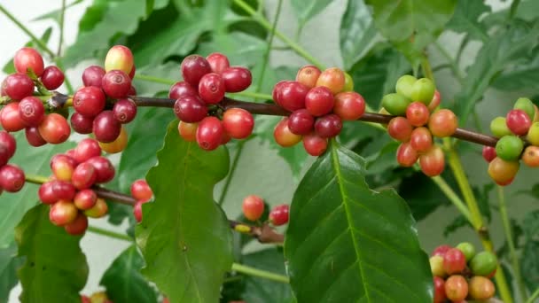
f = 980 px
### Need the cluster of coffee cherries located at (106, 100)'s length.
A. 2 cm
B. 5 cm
B

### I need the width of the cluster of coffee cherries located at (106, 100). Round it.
3 cm.

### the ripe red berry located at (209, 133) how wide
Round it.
1 cm.

